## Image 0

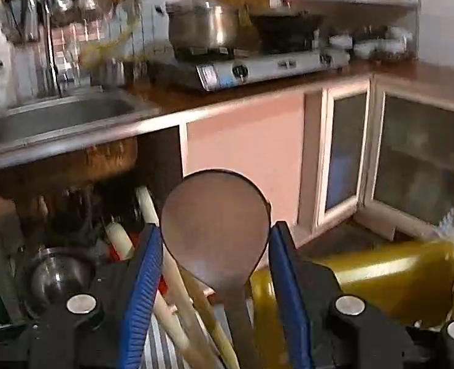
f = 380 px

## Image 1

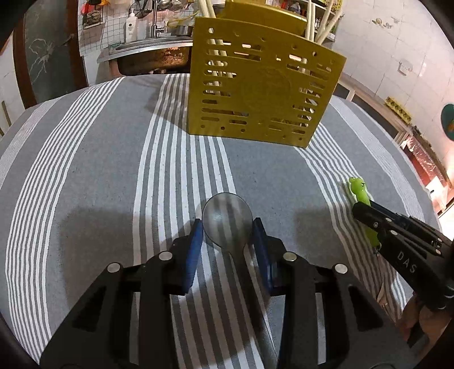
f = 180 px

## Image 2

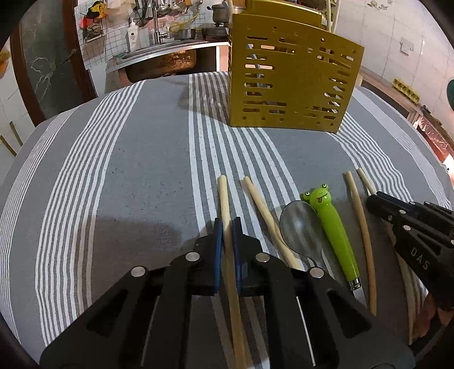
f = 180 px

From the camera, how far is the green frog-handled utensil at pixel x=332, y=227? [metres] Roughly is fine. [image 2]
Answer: 0.1 m
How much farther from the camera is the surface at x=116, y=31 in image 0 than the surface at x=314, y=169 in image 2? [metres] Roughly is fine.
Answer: 1.1 m
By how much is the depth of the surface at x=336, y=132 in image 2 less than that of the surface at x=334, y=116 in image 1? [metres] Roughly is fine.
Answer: 0.1 m
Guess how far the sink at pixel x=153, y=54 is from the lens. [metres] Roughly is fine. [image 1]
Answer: 0.7 m
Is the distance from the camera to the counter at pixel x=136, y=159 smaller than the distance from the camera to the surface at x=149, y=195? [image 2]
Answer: No
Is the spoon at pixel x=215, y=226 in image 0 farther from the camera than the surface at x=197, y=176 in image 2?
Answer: No
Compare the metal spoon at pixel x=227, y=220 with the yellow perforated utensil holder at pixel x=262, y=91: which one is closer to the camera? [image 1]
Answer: The metal spoon
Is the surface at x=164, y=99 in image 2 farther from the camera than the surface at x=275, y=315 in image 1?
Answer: Yes
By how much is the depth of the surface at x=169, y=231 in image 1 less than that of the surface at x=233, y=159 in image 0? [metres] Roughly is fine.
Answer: 1.1 m
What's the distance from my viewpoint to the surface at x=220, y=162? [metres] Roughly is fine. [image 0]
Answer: 1.2 m
